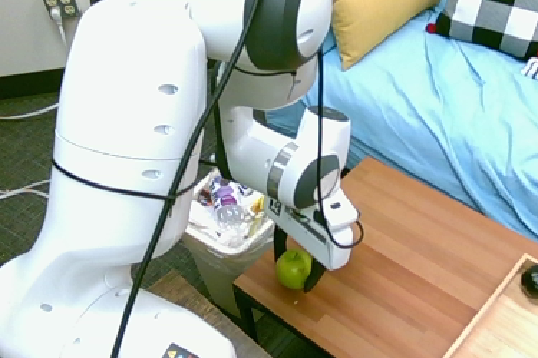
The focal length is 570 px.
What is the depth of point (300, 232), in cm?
100.4
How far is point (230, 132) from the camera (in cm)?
80.5
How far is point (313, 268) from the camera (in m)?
1.012
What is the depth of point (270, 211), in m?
1.057
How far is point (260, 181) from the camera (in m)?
0.846
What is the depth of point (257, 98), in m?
0.677
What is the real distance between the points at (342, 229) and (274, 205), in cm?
16.0
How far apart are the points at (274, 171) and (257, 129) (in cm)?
7.5
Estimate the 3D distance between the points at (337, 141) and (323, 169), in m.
0.074
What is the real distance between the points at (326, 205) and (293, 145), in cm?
14.0
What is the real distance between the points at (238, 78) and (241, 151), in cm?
17.7
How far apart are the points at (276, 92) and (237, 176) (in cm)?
24.6
